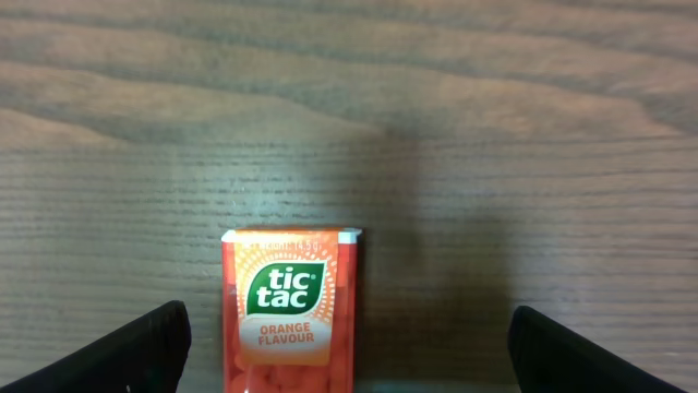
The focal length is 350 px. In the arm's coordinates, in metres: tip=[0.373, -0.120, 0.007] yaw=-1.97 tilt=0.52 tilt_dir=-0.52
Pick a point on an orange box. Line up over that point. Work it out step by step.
Orange box: at (289, 266)
Where the gripper would land: (342, 328)
Offset right in the picture: about -0.015 m
Offset up in the picture: about 0.017 m
Picture right, in the arm's axes = (cos(yaw), sin(yaw)) = (cos(-1.97), sin(-1.97)) = (-0.389, -0.921)
Picture up, in the arm's axes = (-sin(yaw), cos(yaw)) = (0.921, -0.389)
Move = offset right * picture right + offset up * picture up = -0.015 * (-0.389, -0.921) + 0.017 * (0.921, -0.389) = (0.021, 0.007) m
Target = tip + move = (0.373, -0.120) + (0.021, 0.007) = (0.394, -0.113) m
Length of the move = sqrt(0.021^2 + 0.007^2) = 0.022 m
Lined up already (within 0.02 m)? 0.022 >= 0.02, so no
